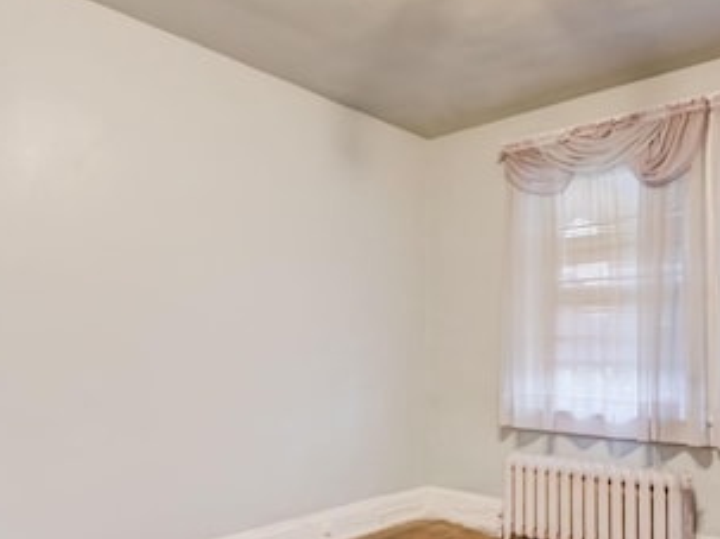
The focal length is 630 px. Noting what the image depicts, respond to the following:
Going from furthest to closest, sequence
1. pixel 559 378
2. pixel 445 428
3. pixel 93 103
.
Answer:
1. pixel 445 428
2. pixel 559 378
3. pixel 93 103

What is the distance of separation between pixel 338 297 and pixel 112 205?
147cm

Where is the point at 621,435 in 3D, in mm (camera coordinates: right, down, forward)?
(1535, 975, 3451)

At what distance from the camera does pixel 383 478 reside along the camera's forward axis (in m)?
4.23

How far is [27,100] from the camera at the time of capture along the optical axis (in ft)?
9.88

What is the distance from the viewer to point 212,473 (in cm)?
336

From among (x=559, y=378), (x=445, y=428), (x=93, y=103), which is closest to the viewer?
(x=93, y=103)

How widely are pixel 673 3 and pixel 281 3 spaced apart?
70.1 inches

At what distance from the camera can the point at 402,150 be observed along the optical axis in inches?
185

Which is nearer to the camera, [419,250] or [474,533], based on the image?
[474,533]

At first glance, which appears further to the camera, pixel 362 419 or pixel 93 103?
pixel 362 419

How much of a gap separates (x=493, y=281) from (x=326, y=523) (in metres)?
1.97

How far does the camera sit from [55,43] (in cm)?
313

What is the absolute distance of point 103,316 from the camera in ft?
10.2

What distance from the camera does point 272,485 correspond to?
3606 mm

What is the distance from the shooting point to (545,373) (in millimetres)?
3880

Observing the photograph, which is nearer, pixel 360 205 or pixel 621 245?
pixel 621 245

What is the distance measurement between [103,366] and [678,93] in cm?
334

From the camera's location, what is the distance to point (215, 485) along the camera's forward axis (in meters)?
3.36

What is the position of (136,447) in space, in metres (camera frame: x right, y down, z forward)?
(-1.07, 0.89, 3.11)

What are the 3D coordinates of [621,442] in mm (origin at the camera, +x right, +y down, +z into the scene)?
(1557, 1031, 3495)

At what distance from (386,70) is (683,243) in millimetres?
1915

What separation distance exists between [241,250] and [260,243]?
14cm
